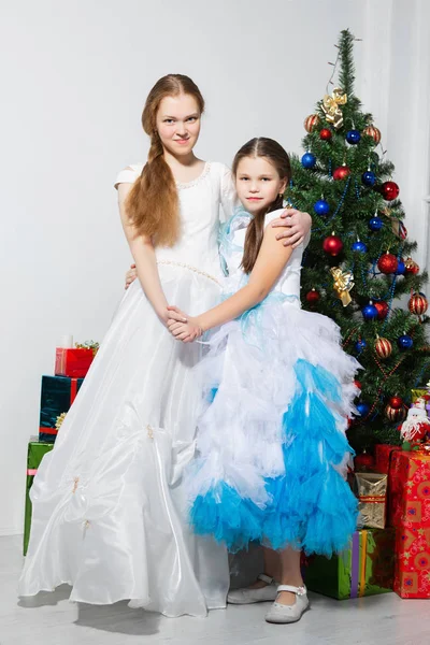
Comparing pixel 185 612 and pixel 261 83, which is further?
pixel 261 83

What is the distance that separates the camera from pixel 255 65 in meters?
3.30

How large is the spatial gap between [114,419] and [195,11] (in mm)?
1858

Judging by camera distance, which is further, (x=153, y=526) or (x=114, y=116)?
(x=114, y=116)

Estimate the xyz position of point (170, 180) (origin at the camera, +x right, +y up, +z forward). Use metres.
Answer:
(-0.12, 0.39, 2.18)

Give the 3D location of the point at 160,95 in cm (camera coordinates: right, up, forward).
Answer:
(-15, 61, 214)

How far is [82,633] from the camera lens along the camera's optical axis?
1821 mm

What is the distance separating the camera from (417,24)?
3426 mm

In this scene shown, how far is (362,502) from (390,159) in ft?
5.41

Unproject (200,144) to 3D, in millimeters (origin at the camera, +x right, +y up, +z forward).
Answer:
(-58, 708, 3182)

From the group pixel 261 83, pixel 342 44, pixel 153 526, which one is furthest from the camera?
pixel 261 83

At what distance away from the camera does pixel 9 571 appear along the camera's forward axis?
2.35 meters

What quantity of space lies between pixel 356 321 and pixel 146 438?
2.91ft

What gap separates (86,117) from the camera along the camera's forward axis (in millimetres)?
2906

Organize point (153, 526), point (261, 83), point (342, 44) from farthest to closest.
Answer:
point (261, 83) → point (342, 44) → point (153, 526)

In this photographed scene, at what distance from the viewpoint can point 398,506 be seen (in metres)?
2.29

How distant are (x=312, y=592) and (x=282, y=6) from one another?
7.80ft

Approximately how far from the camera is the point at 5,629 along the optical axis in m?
1.84

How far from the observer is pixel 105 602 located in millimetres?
1782

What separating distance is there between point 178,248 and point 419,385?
1.05 metres

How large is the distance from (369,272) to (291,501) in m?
0.95

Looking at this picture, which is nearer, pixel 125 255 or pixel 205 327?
pixel 205 327

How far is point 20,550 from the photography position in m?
2.61
